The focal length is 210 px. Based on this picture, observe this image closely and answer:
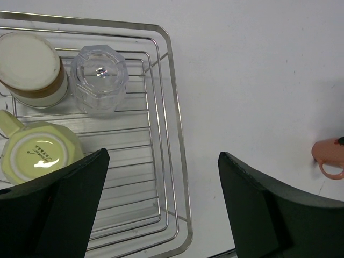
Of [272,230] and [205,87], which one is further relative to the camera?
[205,87]

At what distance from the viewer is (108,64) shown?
25.6 centimetres

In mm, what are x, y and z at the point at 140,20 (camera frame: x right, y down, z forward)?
(-58, -206, 395)

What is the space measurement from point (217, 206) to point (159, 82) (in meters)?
0.271

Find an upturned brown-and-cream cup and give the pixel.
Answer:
(32,70)

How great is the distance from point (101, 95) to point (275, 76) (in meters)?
0.433

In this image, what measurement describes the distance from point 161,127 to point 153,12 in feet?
0.739

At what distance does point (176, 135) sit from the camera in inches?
15.84

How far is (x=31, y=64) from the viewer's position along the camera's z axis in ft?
0.738

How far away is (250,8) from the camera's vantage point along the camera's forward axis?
0.496 m

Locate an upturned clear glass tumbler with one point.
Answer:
(99, 78)

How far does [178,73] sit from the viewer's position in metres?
0.415

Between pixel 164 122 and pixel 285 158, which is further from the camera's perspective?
pixel 285 158

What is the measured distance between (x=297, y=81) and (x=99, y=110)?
495mm

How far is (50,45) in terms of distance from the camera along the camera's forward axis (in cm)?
23.6

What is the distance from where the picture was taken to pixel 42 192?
7.6 cm

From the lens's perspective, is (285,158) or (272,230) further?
(285,158)

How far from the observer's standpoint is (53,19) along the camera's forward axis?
24.5cm

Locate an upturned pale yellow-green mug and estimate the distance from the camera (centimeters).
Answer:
(37, 153), 19.9 centimeters

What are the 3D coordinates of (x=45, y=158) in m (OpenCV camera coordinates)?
(-0.121, 0.027, 0.202)
